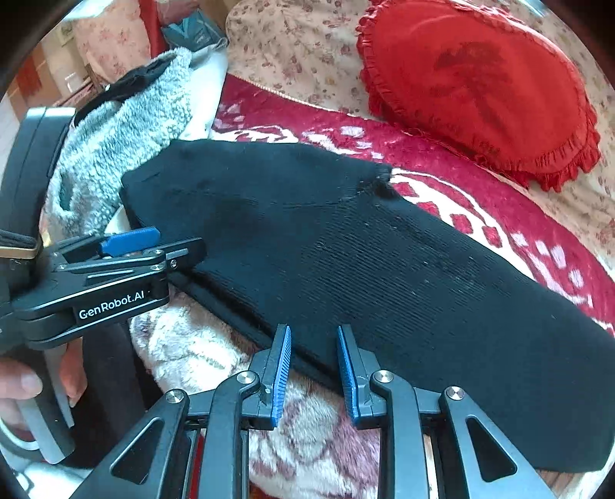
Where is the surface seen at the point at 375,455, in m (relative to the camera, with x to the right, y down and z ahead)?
(0.038, 0.106, 0.103)

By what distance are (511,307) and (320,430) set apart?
13.7 centimetres

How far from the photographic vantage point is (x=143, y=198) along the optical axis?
0.20 m

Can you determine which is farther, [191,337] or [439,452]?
[191,337]

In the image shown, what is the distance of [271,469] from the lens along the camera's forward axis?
0.12 m

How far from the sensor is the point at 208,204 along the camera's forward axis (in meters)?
0.18

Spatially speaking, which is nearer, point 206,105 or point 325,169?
point 325,169

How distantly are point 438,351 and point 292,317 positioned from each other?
8.3cm

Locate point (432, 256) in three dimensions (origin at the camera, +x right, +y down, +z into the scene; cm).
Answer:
(7.5, -1.0, 13.0)

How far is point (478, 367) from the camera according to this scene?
0.316ft

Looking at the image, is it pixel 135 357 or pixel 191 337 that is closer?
pixel 191 337

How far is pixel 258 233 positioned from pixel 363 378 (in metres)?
0.11

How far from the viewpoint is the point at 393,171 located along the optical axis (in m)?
0.20

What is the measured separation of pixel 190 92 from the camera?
0.953 ft

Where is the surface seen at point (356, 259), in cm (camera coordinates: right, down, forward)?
(2.7, -0.7, 13.6)

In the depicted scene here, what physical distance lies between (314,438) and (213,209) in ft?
0.58

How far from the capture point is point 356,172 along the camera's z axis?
162mm

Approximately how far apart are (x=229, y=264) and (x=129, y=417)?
0.21 metres

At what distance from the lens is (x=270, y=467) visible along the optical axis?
119 mm

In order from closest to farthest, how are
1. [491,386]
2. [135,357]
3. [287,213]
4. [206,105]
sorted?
1. [491,386]
2. [287,213]
3. [135,357]
4. [206,105]

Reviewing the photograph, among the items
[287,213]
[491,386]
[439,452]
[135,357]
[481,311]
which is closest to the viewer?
[439,452]

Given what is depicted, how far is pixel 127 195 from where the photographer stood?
0.20 metres

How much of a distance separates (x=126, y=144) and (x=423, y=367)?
17.20 inches
